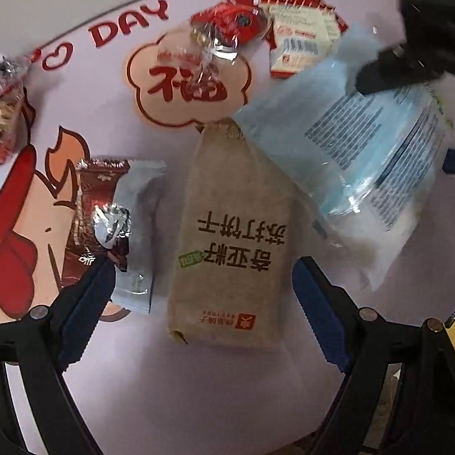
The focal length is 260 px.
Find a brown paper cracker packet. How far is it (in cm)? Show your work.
Position in the image: (231, 270)
Edge pixels: (181, 226), (287, 242)
Span in the image = √((287 − 181)² + (242 − 226)²) = 107 px
Physical span ≈ 5.5 cm
Depth = focal length × physical span ÷ span in the image = 260 × 5.5 ÷ 107 = 13.4 cm
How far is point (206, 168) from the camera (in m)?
0.132
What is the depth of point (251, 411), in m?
0.117
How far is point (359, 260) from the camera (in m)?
0.123
